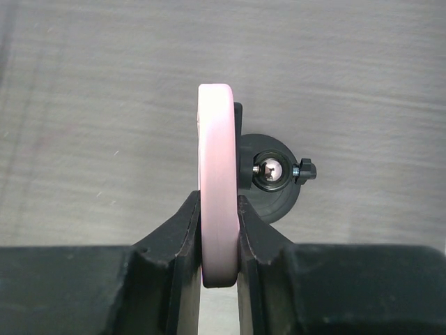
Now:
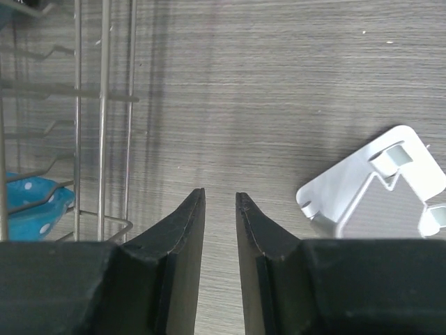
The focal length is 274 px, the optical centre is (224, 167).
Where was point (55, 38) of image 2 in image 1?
out of view
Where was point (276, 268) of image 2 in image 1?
on the gripper
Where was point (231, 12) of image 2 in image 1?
[20, 168]
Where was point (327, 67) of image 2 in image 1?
[76, 213]
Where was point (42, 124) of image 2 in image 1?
out of view
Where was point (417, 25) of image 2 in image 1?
[128, 195]
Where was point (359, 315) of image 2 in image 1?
on the gripper
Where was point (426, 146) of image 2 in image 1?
hidden
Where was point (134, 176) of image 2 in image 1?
out of view
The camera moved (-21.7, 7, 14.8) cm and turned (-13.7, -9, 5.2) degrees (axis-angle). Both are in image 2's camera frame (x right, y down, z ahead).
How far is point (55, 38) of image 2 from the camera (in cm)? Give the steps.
Same point in image 1: out of view, so can't triangulate
Depth ≈ 27.2 cm
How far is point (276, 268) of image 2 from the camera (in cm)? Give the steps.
Same point in image 1: it moves with the camera, so can't triangulate
Depth ≈ 4.6 cm
